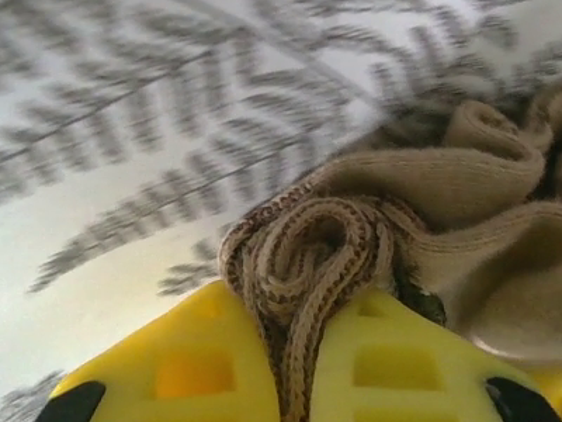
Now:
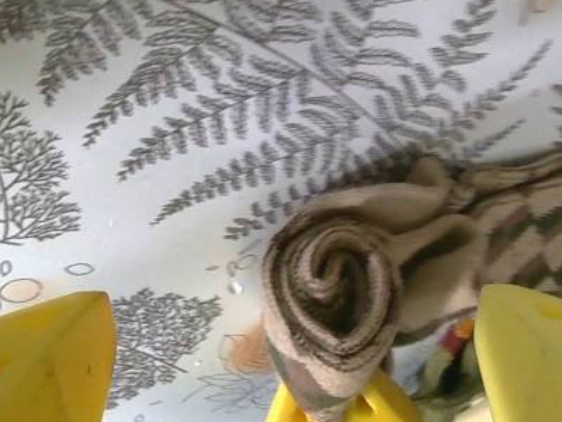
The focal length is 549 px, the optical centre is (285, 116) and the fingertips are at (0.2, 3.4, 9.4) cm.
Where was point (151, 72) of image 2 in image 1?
out of view
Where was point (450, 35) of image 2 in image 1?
out of view
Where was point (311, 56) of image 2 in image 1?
[250, 2]
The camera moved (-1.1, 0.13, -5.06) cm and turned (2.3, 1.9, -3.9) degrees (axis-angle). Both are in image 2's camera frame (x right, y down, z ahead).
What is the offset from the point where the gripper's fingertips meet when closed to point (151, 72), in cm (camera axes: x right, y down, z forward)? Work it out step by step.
Match in image 1: out of view, so can't triangulate
Depth ≈ 10.5 cm
Right of the camera = (x − centre x) × depth ÷ focal length = (151 − 285) × 10.5 ÷ 549 = -2.6 cm
Down from the camera = (y − centre y) × depth ÷ focal length = (72 − 116) × 10.5 ÷ 549 = -0.8 cm
From the fingertips = (right, down, depth) − fingertips = (-2.6, -0.8, 10.5) − (0.2, 3.4, 9.4) = (-2.8, -4.2, 1.1) cm
Between the fingers? no
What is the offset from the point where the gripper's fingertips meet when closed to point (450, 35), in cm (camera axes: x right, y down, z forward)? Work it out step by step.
Match in image 1: out of view, so can't triangulate
Depth ≈ 13.0 cm
Right of the camera = (x − centre x) × depth ÷ focal length = (450 − 285) × 13.0 ÷ 549 = 3.9 cm
Down from the camera = (y − centre y) × depth ÷ focal length = (35 − 116) × 13.0 ÷ 549 = -1.9 cm
From the fingertips = (right, down, depth) − fingertips = (3.9, -1.9, 13.0) − (0.2, 3.4, 9.4) = (3.7, -5.3, 3.6) cm
Between the fingers? no
